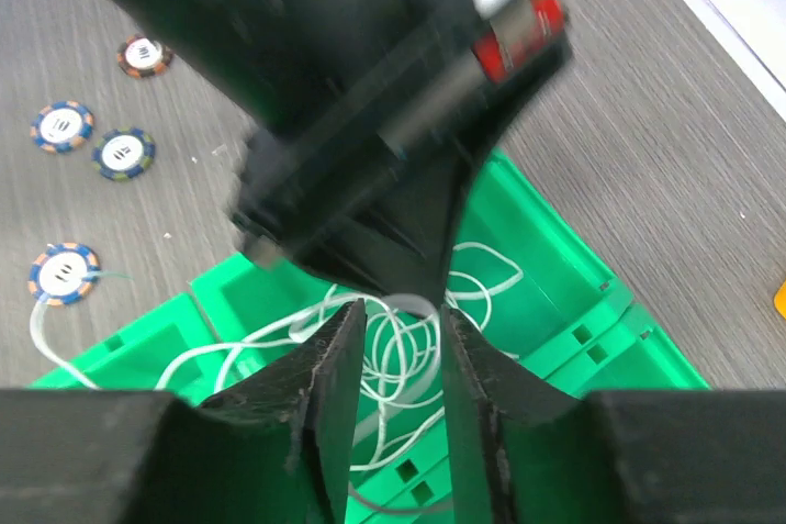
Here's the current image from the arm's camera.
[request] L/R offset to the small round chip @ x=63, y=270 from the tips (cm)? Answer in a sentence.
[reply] The lateral shift required before the jaws line up with the small round chip @ x=63, y=270 is 21 cm left.
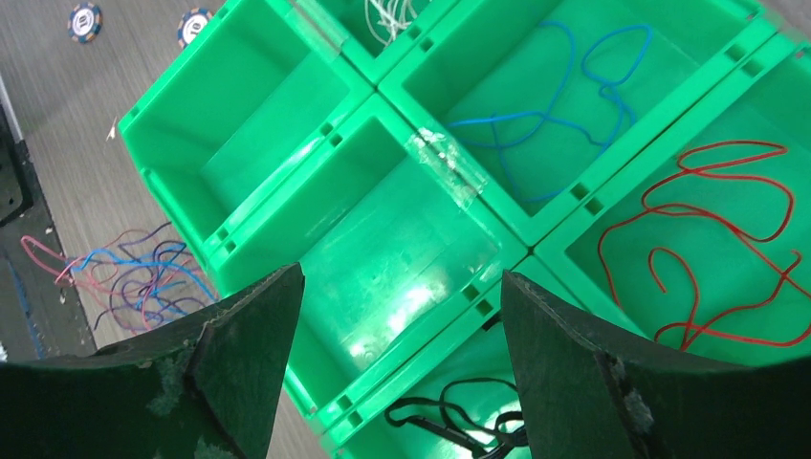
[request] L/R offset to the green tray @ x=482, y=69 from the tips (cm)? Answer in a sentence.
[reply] The lateral shift required before the jaws line up with the green tray @ x=482, y=69 is 5 cm right.
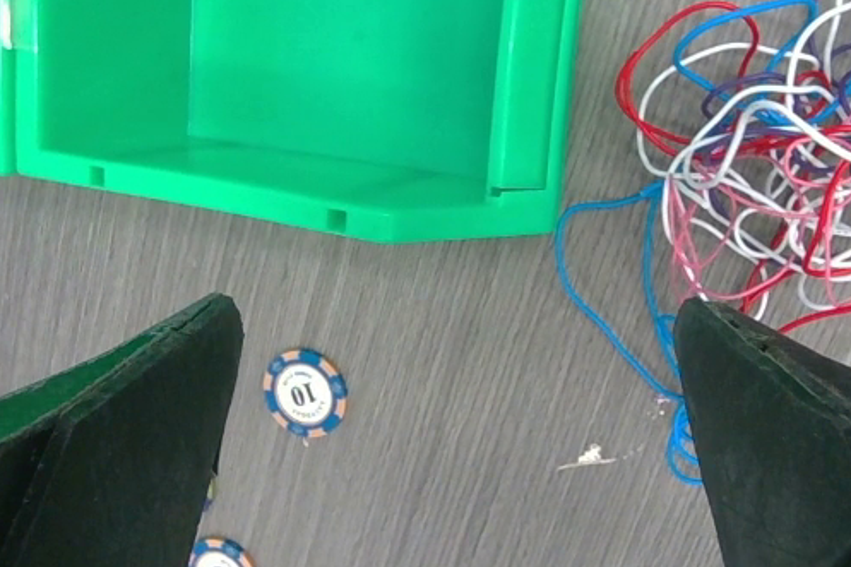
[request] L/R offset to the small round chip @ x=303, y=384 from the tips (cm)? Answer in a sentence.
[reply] The lateral shift required before the jaws line up with the small round chip @ x=303, y=384 is 7 cm left.
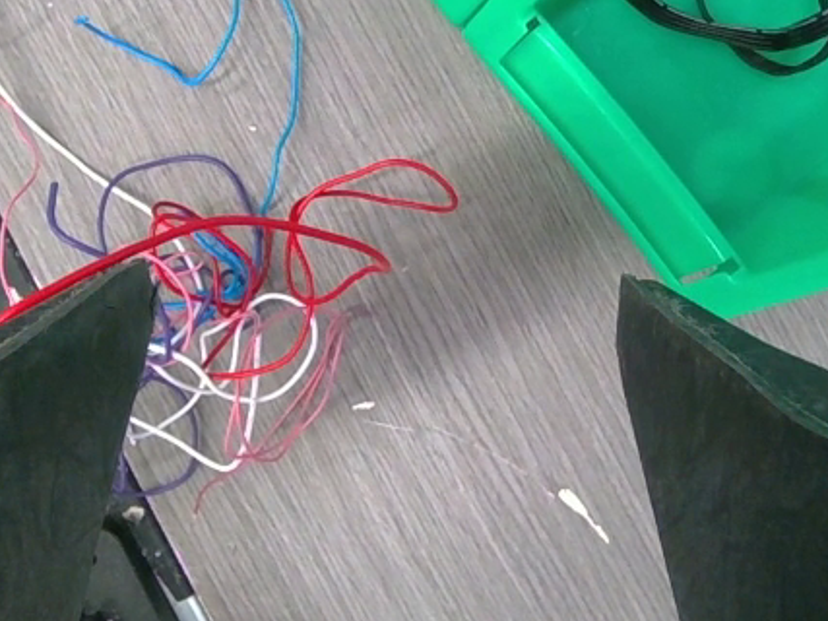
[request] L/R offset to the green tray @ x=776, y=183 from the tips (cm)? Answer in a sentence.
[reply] The lateral shift required before the jaws line up with the green tray @ x=776, y=183 is 13 cm right.
